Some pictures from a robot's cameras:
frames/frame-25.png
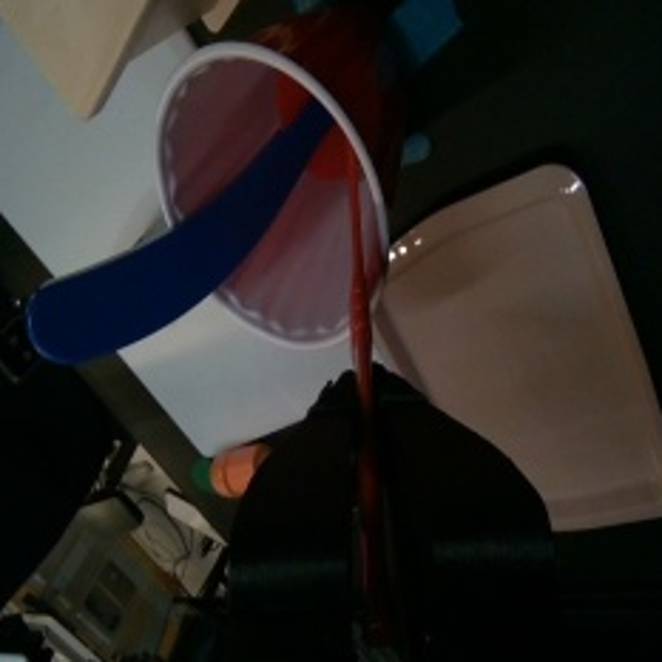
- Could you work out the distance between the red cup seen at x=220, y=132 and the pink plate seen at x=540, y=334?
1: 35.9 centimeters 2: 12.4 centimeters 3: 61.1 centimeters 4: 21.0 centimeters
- 4
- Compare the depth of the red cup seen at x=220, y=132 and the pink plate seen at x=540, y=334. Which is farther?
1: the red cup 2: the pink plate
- 2
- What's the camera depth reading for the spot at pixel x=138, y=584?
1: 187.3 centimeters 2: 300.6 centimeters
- 2
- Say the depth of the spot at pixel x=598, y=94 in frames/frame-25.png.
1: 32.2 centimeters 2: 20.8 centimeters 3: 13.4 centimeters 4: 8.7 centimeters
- 2
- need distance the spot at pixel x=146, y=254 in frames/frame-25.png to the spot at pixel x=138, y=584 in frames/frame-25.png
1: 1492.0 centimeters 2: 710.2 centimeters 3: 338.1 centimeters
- 3
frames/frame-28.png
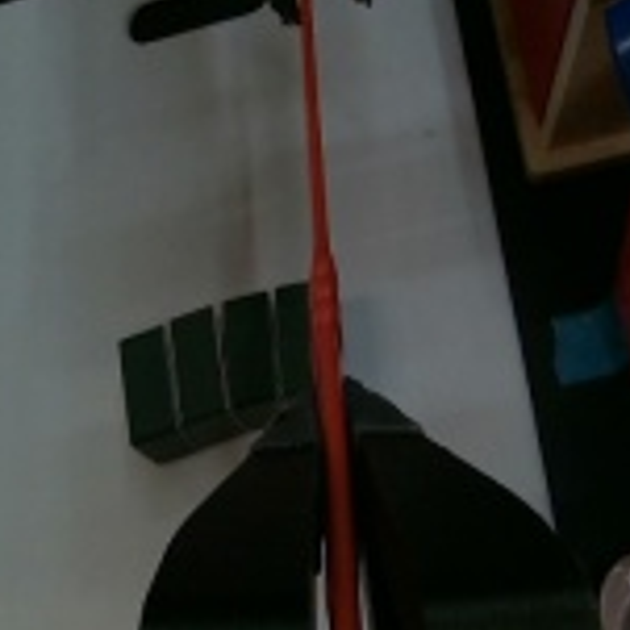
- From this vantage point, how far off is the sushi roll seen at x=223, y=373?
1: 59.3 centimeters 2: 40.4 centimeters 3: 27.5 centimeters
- 3
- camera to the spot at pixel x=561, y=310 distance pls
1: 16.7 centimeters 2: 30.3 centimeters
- 2
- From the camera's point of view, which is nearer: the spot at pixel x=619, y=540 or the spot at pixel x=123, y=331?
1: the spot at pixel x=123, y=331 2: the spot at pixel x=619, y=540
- 2
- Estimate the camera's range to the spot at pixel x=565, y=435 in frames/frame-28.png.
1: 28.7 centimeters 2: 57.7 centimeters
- 1
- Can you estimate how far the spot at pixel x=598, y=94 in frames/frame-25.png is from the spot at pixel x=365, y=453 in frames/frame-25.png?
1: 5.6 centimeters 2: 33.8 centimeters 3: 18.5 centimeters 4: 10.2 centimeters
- 3
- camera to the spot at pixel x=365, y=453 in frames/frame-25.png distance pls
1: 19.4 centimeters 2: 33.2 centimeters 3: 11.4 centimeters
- 3
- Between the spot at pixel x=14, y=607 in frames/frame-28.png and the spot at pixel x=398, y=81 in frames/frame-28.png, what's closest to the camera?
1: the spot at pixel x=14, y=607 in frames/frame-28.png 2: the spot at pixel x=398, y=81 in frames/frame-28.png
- 1
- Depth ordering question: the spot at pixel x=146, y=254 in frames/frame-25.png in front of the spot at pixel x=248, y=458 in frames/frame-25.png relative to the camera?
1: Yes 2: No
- 1
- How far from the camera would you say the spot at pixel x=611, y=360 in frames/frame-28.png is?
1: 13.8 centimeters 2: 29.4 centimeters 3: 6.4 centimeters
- 2
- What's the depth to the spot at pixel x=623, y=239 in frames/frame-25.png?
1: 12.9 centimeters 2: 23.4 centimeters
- 2
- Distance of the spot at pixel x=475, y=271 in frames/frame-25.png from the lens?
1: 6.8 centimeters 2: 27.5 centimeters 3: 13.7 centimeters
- 2
